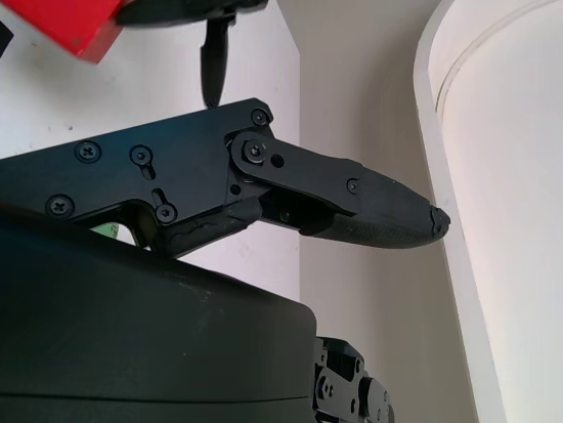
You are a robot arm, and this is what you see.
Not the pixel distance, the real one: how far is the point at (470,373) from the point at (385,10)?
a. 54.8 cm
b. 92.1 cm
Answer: b
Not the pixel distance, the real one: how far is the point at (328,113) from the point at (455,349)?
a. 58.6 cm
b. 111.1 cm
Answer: a
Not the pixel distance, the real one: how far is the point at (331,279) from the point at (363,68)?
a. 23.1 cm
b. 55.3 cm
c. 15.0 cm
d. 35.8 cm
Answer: b
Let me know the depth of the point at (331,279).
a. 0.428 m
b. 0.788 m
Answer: b
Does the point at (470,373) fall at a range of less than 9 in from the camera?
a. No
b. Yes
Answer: a
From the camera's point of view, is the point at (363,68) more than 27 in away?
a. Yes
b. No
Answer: a
